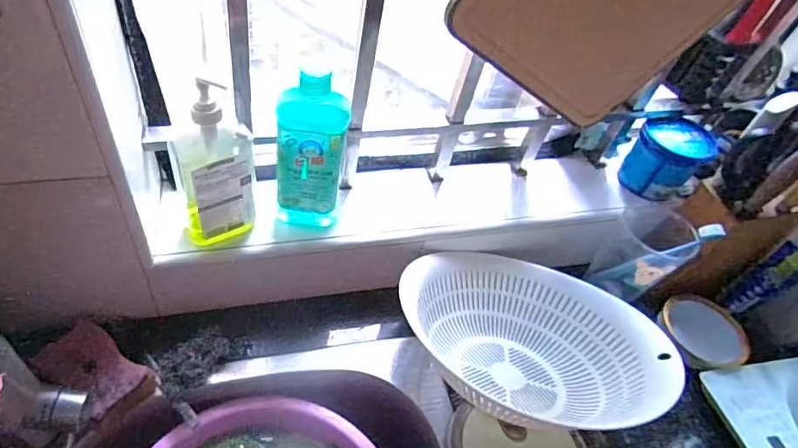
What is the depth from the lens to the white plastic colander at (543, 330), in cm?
58.1
